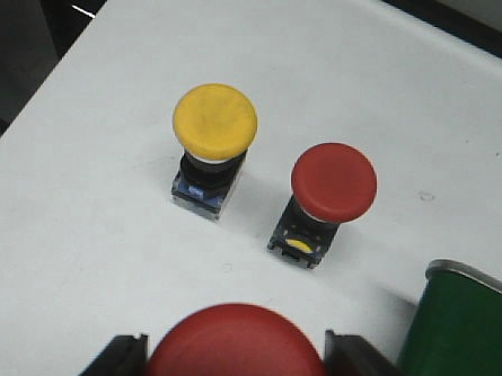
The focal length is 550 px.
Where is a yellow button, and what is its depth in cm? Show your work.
Position in the image: (214, 117)
Edge pixels: (174, 122), (256, 122)
Size in the image = 256 − 174 = 82 px
Actual size ≈ 3.7 cm
Depth = focal length × actual size / size in the image = 550 × 3.7 / 82 = 24.8 cm
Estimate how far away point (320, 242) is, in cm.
27.4
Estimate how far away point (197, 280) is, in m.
0.302
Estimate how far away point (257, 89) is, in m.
0.342
